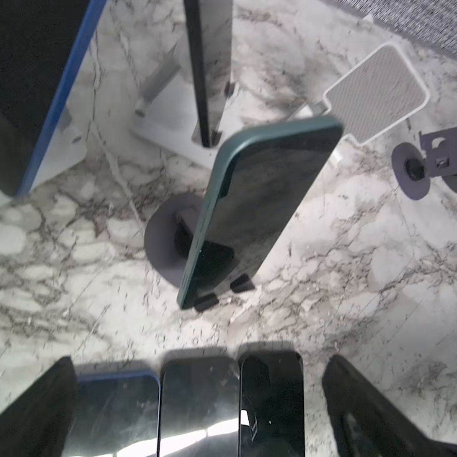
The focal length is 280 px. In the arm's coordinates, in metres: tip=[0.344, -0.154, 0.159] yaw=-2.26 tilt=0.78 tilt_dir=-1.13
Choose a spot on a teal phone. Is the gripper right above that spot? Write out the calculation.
Teal phone: at (259, 202)
Where the gripper would land: (121, 319)
Error right in the picture ≈ 0.043 m
Error up in the picture ≈ 0.065 m
Picture right, in the arm's axes = (cos(yaw), sin(yaw)) = (cos(-2.26), sin(-2.26)) = (-0.636, -0.772)
Picture up, in the arm's axes = (-sin(yaw), cos(yaw)) = (0.772, -0.636)
Move = error right × picture right + error up × picture up = 0.043 × (-0.636, -0.772) + 0.065 × (0.772, -0.636) = (0.023, -0.075) m
Goal = tip + move = (0.344, -0.154) + (0.023, -0.075) = (0.367, -0.229) m
Length of the move = √(0.023² + (-0.075)²) = 0.078 m
Lined up (within 0.02 m)? 0.078 ≥ 0.02, so no
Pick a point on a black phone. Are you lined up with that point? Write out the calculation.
Black phone: at (198, 63)
Where the gripper would land: (121, 319)
Error right in the picture ≈ 0.013 m
Error up in the picture ≈ 0.139 m
Picture right, in the arm's axes = (cos(yaw), sin(yaw)) = (cos(-2.26), sin(-2.26)) = (-0.636, -0.772)
Picture up, in the arm's axes = (-sin(yaw), cos(yaw)) = (0.772, -0.636)
Move = error right × picture right + error up × picture up = 0.013 × (-0.636, -0.772) + 0.139 × (0.772, -0.636) = (0.099, -0.098) m
Goal = tip + move = (0.344, -0.154) + (0.099, -0.098) = (0.443, -0.252) m
Length of the move = √(0.099² + (-0.098)²) = 0.139 m
Lined up (within 0.02 m)? 0.139 ≥ 0.02, so no
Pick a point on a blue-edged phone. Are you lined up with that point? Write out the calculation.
Blue-edged phone: at (11, 63)
Where the gripper would land: (121, 319)
Error right in the picture ≈ -0.075 m
Error up in the picture ≈ 0.121 m
Picture right, in the arm's axes = (cos(yaw), sin(yaw)) = (cos(-2.26), sin(-2.26)) = (-0.636, -0.772)
Picture up, in the arm's axes = (-sin(yaw), cos(yaw)) = (0.772, -0.636)
Move = error right × picture right + error up × picture up = -0.075 × (-0.636, -0.772) + 0.121 × (0.772, -0.636) = (0.141, -0.019) m
Goal = tip + move = (0.344, -0.154) + (0.141, -0.019) = (0.485, -0.173) m
Length of the move = √(0.141² + (-0.019)²) = 0.142 m
Lined up (within 0.02 m)? 0.142 ≥ 0.02, so no
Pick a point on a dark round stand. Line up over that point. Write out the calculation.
Dark round stand: at (163, 237)
Where the gripper would land: (121, 319)
Error right in the picture ≈ 0.032 m
Error up in the picture ≈ 0.065 m
Picture right, in the arm's axes = (cos(yaw), sin(yaw)) = (cos(-2.26), sin(-2.26)) = (-0.636, -0.772)
Picture up, in the arm's axes = (-sin(yaw), cos(yaw)) = (0.772, -0.636)
Move = error right × picture right + error up × picture up = 0.032 × (-0.636, -0.772) + 0.065 × (0.772, -0.636) = (0.030, -0.066) m
Goal = tip + move = (0.344, -0.154) + (0.030, -0.066) = (0.374, -0.220) m
Length of the move = √(0.030² + (-0.066)²) = 0.072 m
Lined up before the move (within 0.02 m)? 0.072 ≥ 0.02, so no
